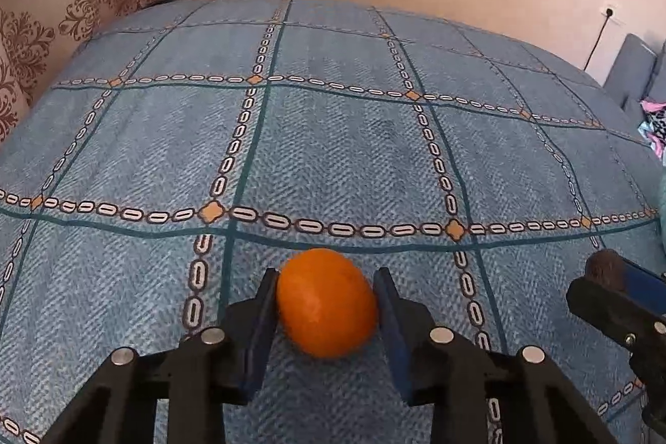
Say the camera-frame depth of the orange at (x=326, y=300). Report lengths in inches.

about 3.8 in

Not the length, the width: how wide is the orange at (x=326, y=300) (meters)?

about 0.033 m

